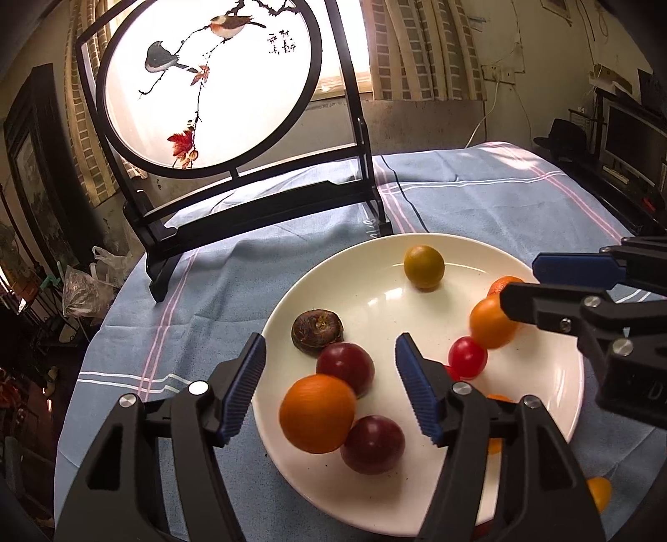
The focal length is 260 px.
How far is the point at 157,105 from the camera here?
0.211m

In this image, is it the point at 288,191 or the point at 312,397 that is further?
the point at 288,191

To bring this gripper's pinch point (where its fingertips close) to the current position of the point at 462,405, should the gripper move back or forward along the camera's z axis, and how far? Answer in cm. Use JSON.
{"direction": "back", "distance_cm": 6.9}

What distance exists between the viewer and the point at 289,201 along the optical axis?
33.6 centimetres

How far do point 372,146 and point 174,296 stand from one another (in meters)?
0.917

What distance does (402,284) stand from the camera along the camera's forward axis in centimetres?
24.1

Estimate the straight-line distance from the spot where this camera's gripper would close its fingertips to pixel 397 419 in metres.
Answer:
0.084

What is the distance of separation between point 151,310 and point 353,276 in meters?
0.295

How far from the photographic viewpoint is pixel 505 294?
96 mm

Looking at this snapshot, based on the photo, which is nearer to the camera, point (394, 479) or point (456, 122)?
point (394, 479)

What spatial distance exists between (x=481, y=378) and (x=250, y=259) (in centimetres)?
29.9

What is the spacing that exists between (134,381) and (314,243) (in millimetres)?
293

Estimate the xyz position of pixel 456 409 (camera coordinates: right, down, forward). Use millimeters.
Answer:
(39, 41, 63)

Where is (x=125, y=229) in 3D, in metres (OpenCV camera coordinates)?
(-0.869, -0.189, 0.825)

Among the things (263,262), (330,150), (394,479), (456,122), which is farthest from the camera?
(456,122)

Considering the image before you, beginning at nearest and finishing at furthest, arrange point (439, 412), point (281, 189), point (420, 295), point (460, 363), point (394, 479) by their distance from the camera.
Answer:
point (439, 412) → point (394, 479) → point (460, 363) → point (420, 295) → point (281, 189)

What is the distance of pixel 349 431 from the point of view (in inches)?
4.88

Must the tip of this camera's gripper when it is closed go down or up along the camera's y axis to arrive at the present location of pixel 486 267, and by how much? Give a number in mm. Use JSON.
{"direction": "up", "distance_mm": 42}

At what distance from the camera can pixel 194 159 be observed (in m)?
0.272

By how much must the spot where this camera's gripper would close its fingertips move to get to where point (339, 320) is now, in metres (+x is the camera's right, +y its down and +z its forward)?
(0.008, 0.003, 0.075)

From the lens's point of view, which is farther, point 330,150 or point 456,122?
point 456,122

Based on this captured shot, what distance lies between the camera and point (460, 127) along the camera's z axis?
83.8 centimetres

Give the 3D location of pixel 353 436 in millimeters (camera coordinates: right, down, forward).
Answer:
(13, 89, 121)

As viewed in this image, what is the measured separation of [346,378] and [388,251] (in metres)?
0.141

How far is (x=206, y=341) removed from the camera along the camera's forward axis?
24.2 centimetres

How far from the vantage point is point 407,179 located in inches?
16.56

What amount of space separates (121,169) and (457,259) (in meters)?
0.451
